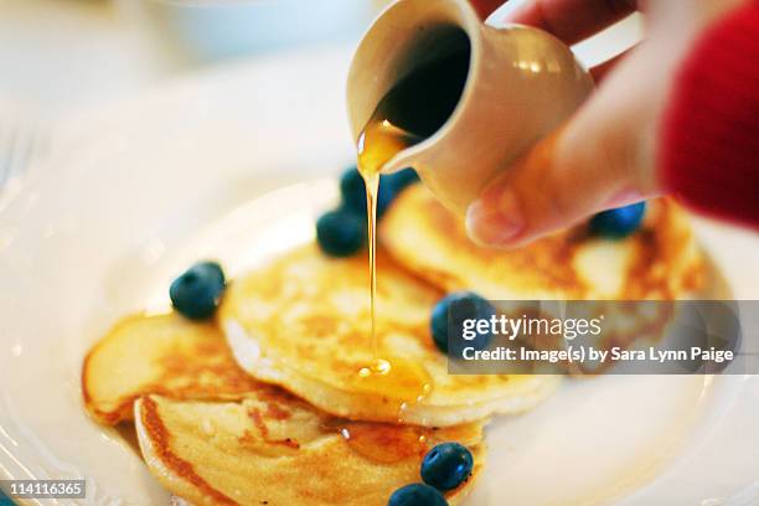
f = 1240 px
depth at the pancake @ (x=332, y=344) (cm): 31
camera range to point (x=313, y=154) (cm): 38
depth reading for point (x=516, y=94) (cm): 25
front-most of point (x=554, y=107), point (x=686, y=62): point (x=686, y=62)
